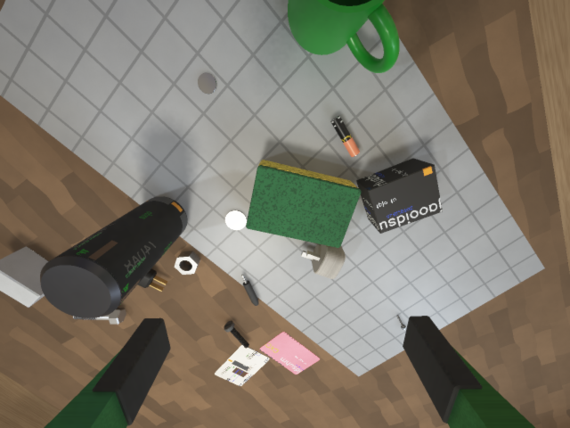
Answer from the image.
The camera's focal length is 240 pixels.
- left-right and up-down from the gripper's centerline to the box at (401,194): Right by 115 mm and up by 16 mm
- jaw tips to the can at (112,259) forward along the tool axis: 71 mm
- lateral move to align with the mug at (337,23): Right by 33 mm
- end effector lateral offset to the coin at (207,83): Left by 76 mm
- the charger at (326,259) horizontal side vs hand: Right
